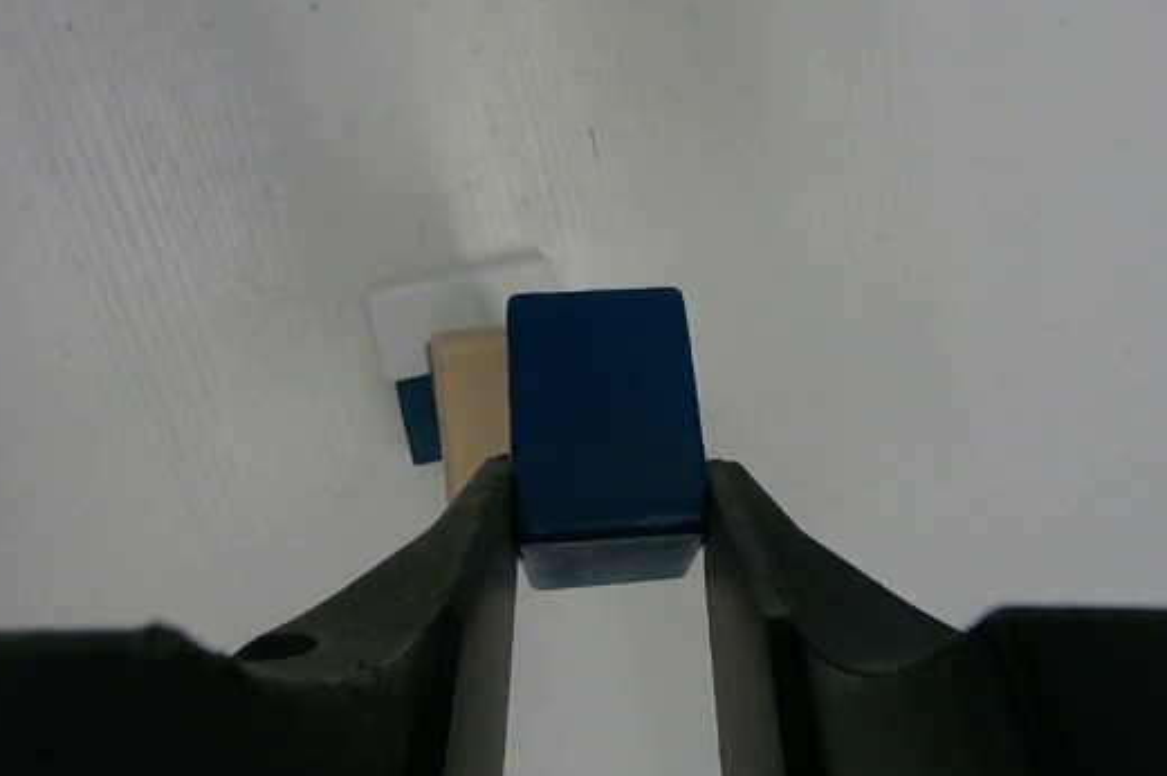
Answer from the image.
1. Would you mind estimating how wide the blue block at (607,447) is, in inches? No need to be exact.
1 inch wide.
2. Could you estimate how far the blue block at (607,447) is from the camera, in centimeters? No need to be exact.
I'd estimate 13 centimeters.
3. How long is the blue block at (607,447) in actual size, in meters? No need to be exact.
I'd say 0.05 meters.
